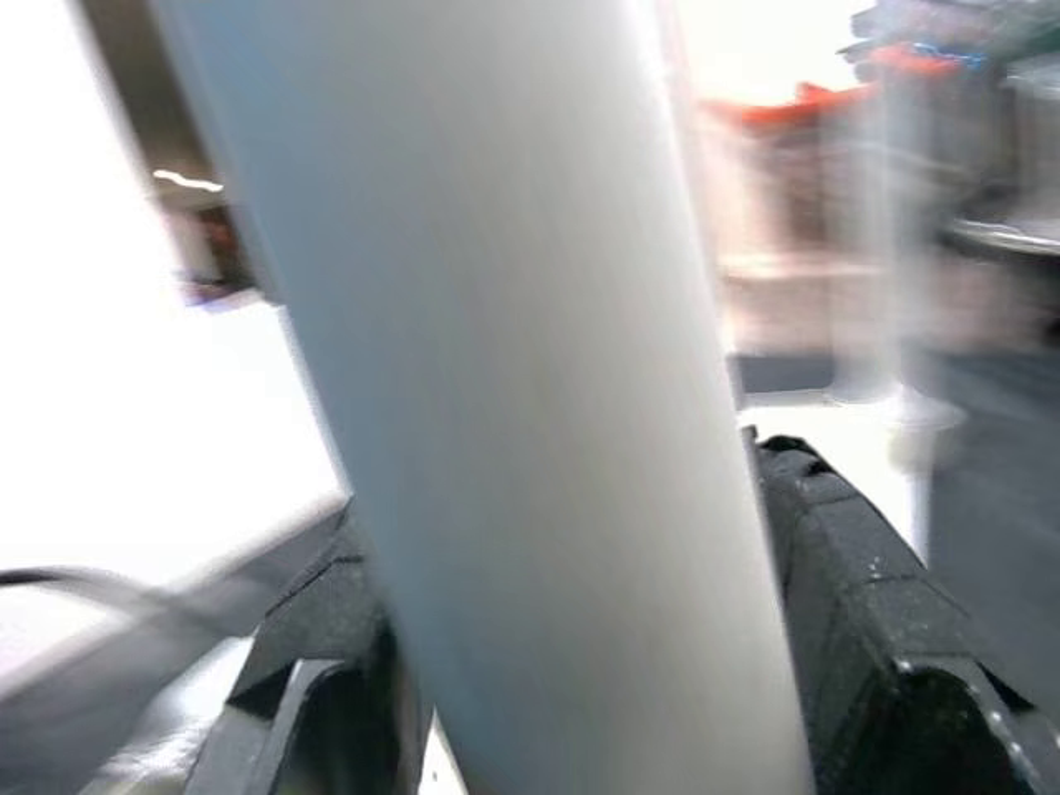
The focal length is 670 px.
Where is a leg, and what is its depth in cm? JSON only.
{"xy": [514, 413], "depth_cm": 5.2}
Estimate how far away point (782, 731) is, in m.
0.060
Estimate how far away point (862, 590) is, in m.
0.063
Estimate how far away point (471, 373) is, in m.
0.052
